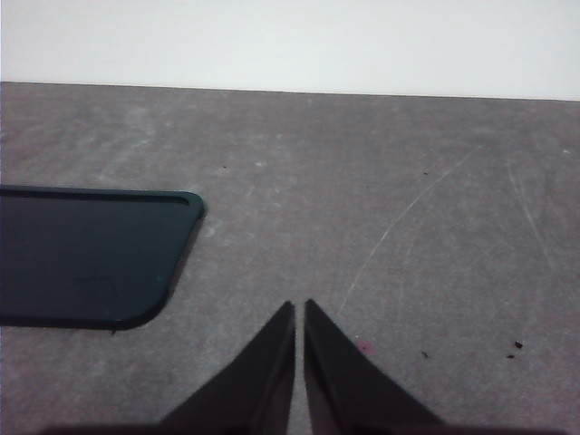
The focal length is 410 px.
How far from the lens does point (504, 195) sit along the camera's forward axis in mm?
414

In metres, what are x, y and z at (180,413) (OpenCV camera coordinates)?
(-0.020, 0.034, 0.070)

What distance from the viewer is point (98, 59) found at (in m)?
0.660

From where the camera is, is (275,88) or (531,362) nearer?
(531,362)

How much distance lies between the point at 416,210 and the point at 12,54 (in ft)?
2.246

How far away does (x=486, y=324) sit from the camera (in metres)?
0.271

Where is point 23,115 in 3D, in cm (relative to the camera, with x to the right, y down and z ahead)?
(-37.6, -13.9, 56.3)

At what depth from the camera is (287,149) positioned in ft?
1.626

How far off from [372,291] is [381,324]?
3.1cm

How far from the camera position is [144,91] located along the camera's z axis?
2.172ft

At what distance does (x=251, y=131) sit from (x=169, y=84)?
9.03 inches

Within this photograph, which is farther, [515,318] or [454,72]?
[454,72]

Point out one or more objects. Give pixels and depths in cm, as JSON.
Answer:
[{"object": "black tray", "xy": [81, 254], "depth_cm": 31.8}]

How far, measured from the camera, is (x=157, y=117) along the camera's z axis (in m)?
0.571

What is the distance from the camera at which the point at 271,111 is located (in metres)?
0.600

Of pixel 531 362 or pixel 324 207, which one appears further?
pixel 324 207

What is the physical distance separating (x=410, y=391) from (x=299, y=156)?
1.011 ft

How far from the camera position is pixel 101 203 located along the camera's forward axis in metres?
0.381
